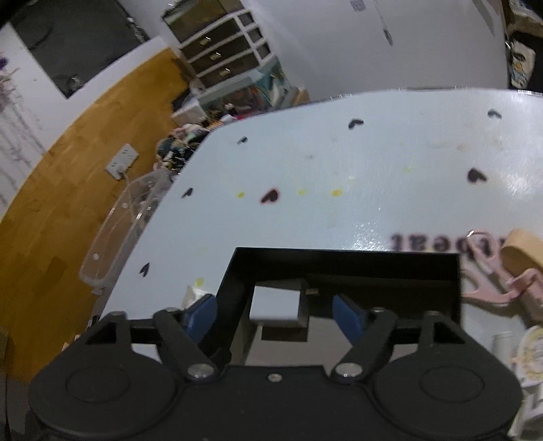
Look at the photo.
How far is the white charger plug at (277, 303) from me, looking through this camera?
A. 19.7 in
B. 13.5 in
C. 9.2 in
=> C. 9.2 in
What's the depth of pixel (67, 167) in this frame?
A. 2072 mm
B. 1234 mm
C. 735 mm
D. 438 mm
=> C. 735 mm
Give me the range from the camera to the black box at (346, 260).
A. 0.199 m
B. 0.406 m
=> A. 0.199 m
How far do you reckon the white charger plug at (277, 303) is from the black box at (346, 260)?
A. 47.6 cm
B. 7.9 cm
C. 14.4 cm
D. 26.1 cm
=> B. 7.9 cm
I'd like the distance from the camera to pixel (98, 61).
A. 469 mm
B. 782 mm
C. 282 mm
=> B. 782 mm
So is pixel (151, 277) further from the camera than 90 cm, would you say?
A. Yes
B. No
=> B. No
